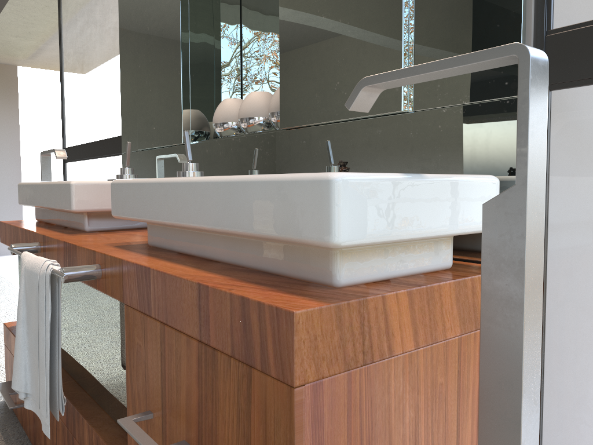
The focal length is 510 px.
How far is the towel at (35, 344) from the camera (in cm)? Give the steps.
Opposite edges: (38, 255), (44, 434)
Physical size ~ 40.6 cm
Apparent size = sqrt((44 - 38)**2 + (434 - 255)**2) = 179 px
Depth = focal length * physical size / apparent size = 510 * 40.6 / 179 = 115.7 cm
